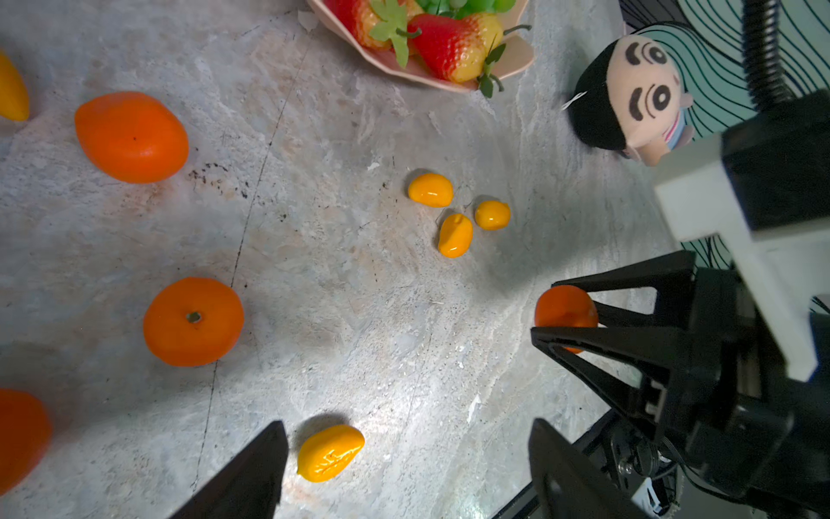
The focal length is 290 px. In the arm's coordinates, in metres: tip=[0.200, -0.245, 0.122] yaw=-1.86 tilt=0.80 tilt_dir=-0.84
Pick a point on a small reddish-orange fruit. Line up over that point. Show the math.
Small reddish-orange fruit: at (131, 134)
Where the gripper would land: (328, 377)
Offset right in the picture ≈ -0.106 m
Offset up in the picture ≈ 0.115 m
Picture right, in the arm's axes = (cos(yaw), sin(yaw)) = (cos(-1.86), sin(-1.86)) = (-0.285, -0.958)
Picture up, in the arm's axes = (-sin(yaw), cos(yaw)) = (0.958, -0.285)
Move = offset right · picture right + offset up · picture up = -0.106 · (-0.285, -0.958) + 0.115 · (0.958, -0.285) = (0.140, 0.069) m
Target = tip + move = (0.200, -0.245) + (0.140, 0.069) = (0.340, -0.176) m
Distance to move = √(0.140² + 0.069²) = 0.156 m
Lined up before moving (within 0.02 m)? 0.156 ≥ 0.02, so no
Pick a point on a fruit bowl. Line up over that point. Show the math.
Fruit bowl: at (517, 58)
Where the gripper would land: (328, 377)
Offset right in the picture ≈ 0.126 m
Offset up in the picture ≈ 0.230 m
Picture right, in the arm's axes = (cos(yaw), sin(yaw)) = (cos(-1.86), sin(-1.86)) = (-0.285, -0.958)
Picture up, in the arm's axes = (-sin(yaw), cos(yaw)) = (0.958, -0.285)
Move = offset right · picture right + offset up · picture up = 0.126 · (-0.285, -0.958) + 0.230 · (0.958, -0.285) = (0.184, -0.186) m
Target = tip + move = (0.200, -0.245) + (0.184, -0.186) = (0.384, -0.431) m
Distance to move = √(0.184² + (-0.186)²) = 0.262 m
Lined up before moving (within 0.02 m)? 0.262 ≥ 0.02, so no
